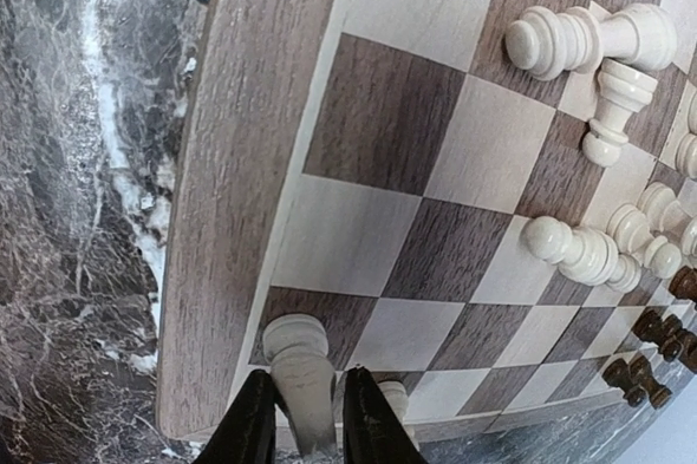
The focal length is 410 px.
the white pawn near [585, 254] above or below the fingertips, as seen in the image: Above.
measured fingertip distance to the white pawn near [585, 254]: 3.3 inches.
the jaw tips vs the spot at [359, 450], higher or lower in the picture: Higher.
